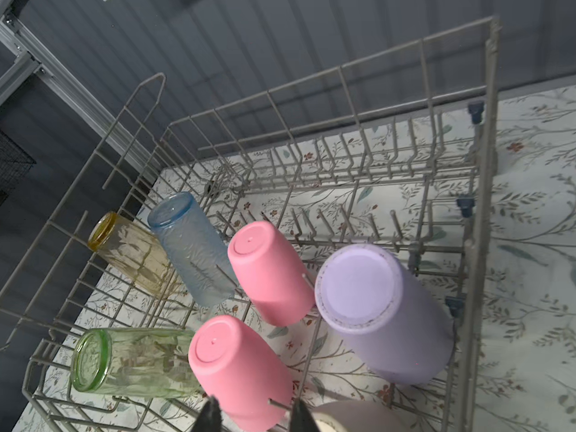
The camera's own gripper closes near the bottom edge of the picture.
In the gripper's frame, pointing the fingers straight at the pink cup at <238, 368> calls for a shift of 0.011 metres to the left and 0.121 metres down.
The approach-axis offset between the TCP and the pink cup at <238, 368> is 0.126 metres.
